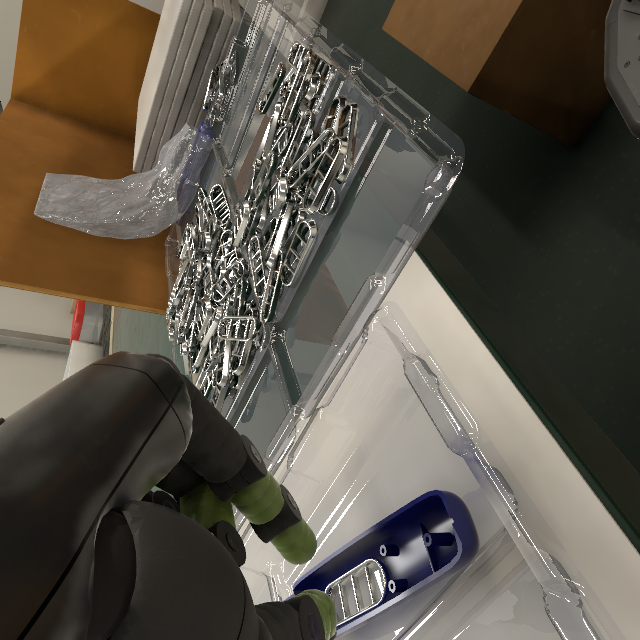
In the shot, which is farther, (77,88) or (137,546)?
(77,88)

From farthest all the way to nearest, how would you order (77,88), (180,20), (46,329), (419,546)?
(46,329), (77,88), (180,20), (419,546)

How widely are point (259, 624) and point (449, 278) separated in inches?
5.69

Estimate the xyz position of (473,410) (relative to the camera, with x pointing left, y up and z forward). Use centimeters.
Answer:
(-5.2, -3.1, 17.5)

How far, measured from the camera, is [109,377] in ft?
0.38

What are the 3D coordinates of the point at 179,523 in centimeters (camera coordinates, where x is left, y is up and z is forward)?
(2.7, -3.8, 9.7)

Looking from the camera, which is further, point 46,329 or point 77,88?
point 46,329

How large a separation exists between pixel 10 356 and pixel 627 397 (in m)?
1.46

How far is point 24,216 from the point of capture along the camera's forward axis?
1.880 feet

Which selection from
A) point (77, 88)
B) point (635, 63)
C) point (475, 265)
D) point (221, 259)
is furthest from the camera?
point (475, 265)

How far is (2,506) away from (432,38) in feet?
3.86

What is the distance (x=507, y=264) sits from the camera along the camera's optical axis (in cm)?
116.1

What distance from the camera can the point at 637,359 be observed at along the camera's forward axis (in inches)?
34.34

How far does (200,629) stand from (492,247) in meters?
1.22

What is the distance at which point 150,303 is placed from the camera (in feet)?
1.80

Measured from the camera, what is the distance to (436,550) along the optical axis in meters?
0.17

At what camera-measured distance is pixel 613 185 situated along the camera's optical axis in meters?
0.97

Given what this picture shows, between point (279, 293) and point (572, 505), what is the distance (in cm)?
22.0

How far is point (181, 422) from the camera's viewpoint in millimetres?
124

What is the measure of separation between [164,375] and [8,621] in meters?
0.07

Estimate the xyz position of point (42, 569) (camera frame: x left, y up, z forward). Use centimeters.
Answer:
(3.9, -3.5, 7.2)

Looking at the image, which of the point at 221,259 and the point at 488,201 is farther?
the point at 488,201

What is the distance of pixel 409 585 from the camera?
0.591 feet
